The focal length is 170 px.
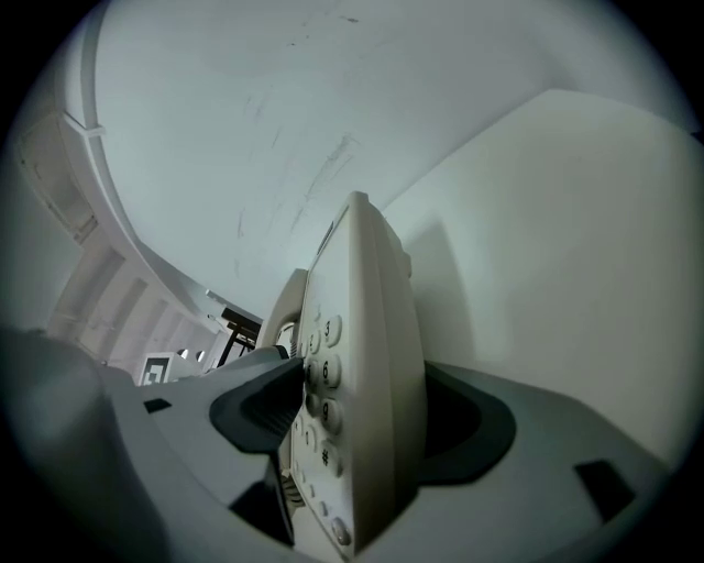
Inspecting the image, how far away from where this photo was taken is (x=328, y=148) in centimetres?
26.0

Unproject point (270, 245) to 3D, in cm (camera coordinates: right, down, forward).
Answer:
(-28.3, -11.5, 52.3)

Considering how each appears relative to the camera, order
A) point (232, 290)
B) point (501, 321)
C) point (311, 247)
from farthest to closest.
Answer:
point (232, 290) > point (311, 247) > point (501, 321)

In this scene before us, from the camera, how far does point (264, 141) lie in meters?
0.26

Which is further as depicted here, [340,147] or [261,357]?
[340,147]

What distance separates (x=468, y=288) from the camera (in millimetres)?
102

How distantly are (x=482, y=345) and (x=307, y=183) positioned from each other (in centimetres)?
39.2

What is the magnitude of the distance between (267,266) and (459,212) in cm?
66.7

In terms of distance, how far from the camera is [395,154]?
0.24 meters

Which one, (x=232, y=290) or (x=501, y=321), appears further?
(x=232, y=290)

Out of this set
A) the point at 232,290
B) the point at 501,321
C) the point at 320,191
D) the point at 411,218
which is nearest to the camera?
the point at 501,321

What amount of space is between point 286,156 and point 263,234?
0.28m

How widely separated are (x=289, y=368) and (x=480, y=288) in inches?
4.87

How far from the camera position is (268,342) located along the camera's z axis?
13.7cm

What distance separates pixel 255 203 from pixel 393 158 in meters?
0.37

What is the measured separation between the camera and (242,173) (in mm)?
323

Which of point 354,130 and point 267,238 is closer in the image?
point 354,130

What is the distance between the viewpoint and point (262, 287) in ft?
2.64

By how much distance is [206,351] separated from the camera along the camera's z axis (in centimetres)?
390.9

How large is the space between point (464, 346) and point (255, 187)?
49.5 cm

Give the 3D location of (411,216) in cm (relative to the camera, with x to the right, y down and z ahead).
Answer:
(8.1, -8.8, 21.4)

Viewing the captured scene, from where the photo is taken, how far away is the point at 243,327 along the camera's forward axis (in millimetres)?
2264

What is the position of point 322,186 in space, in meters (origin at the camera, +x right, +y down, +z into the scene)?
(-0.066, -0.200, 0.326)
